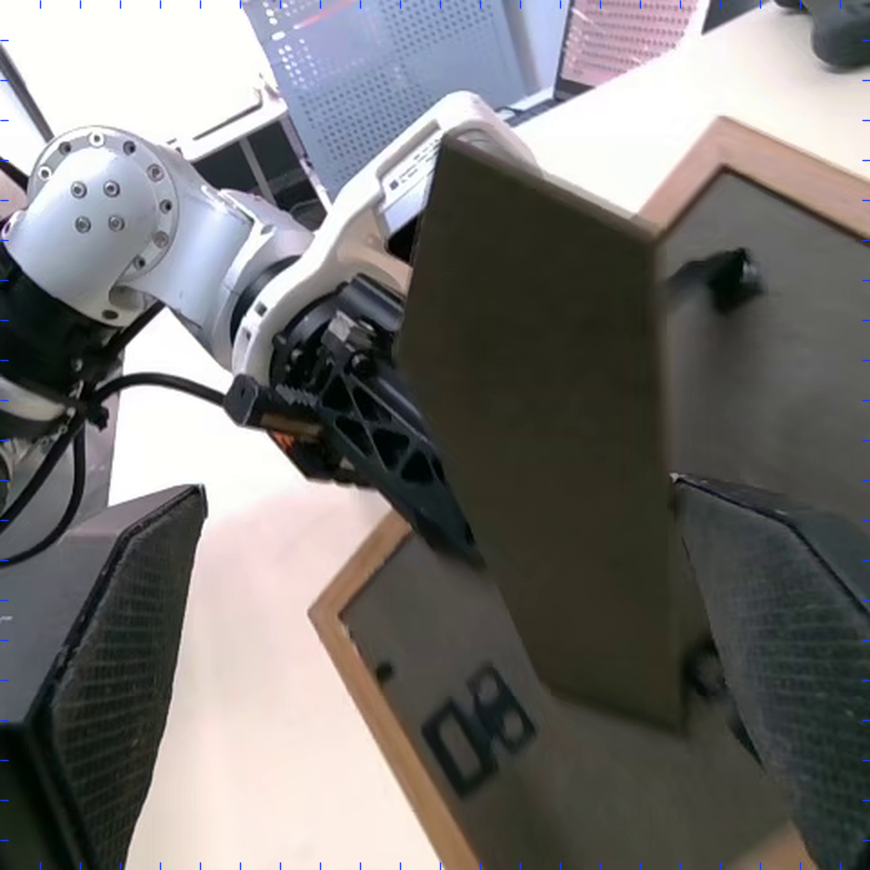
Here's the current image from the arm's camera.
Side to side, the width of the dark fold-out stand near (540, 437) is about 3.7 cm.
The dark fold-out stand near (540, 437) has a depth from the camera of 11.0 cm.
